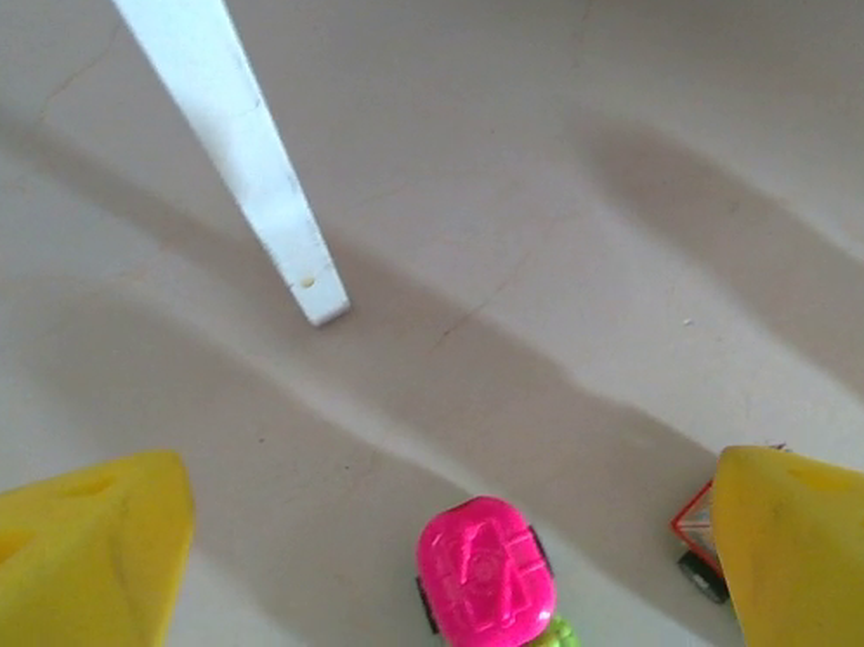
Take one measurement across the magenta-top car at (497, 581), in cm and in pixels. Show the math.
True size: about 2.7 cm
Edges: (425, 606), (549, 564)
Apparent size = sqrt((549 - 425)^2 + (606 - 564)^2) = 131 px
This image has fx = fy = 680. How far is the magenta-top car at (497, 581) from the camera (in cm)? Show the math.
Depth = focal length * true size / apparent size = 680 * 2.7 / 131 = 14.0 cm
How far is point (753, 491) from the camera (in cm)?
8.2
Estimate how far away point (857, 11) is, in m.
0.243
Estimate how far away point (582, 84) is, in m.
0.228
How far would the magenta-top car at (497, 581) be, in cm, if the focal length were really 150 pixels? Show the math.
Depth = focal length * true size / apparent size = 150 * 2.7 / 131 = 3.1 cm
